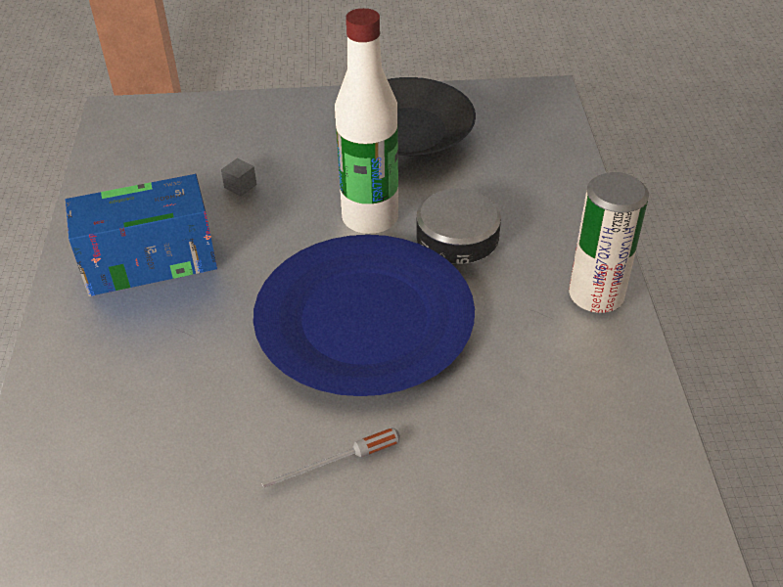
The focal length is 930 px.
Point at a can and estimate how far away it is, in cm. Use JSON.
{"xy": [459, 225], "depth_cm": 92.5}
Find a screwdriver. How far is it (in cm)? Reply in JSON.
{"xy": [358, 449], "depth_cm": 76.7}
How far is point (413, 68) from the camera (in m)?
2.606
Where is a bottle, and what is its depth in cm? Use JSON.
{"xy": [367, 131], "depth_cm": 87.8}
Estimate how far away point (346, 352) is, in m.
0.852
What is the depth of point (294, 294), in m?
0.897
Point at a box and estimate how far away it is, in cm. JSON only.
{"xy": [140, 234], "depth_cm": 87.6}
